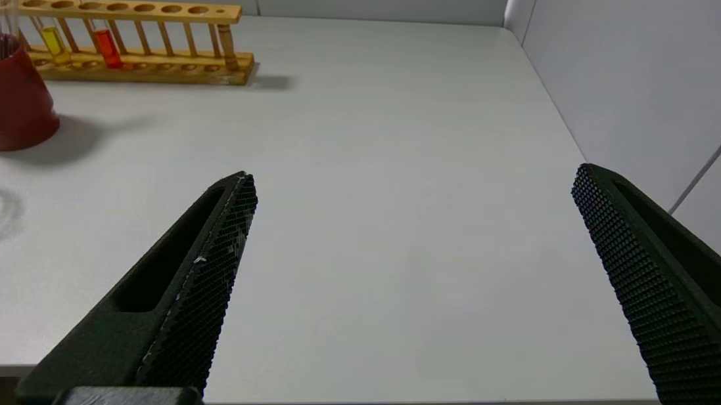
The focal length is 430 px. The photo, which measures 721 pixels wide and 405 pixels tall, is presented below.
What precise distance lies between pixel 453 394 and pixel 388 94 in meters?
0.370

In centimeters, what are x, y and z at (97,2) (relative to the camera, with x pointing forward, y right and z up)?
(49.1, -29.5, 22.6)

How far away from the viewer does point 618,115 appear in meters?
0.397

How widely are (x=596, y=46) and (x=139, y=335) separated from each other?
49.6 centimetres

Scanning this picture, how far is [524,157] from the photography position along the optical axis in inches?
17.77

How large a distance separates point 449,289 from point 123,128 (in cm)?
38.4

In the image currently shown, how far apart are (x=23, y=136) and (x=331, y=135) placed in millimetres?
302

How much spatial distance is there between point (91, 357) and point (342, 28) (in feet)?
2.191

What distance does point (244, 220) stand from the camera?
0.381 feet

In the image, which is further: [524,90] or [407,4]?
[407,4]

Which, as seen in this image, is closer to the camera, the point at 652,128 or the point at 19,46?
the point at 652,128

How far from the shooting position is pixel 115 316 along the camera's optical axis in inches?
3.05

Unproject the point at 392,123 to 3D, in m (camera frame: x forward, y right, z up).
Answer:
(0.490, 0.037, 0.091)

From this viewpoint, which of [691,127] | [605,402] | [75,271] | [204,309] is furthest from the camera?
[75,271]

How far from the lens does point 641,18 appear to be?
1.186 feet

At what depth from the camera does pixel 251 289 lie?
0.325 metres

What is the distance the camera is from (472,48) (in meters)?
0.635

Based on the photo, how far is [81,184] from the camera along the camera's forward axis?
0.409 metres

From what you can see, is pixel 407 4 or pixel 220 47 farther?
pixel 407 4

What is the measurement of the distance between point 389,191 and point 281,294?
0.145 metres

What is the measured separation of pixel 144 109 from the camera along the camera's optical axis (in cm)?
49.9

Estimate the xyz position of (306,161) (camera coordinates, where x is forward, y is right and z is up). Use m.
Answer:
(0.437, -0.054, 0.041)

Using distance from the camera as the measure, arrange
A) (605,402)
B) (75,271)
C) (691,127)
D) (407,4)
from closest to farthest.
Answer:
(605,402) < (691,127) < (75,271) < (407,4)
